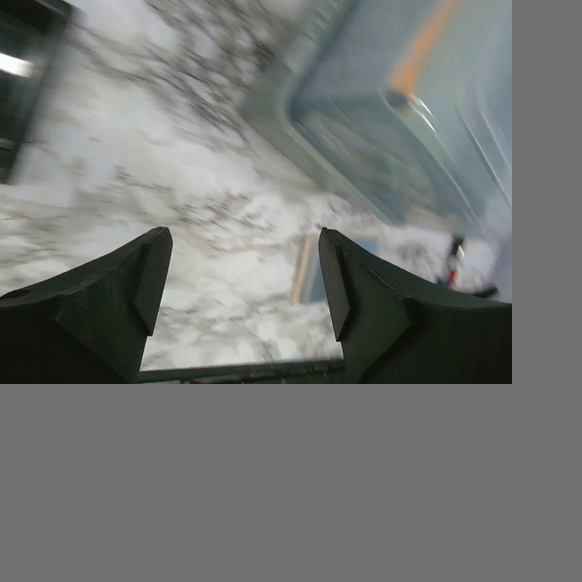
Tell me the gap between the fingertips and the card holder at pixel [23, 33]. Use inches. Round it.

Roughly 8 in

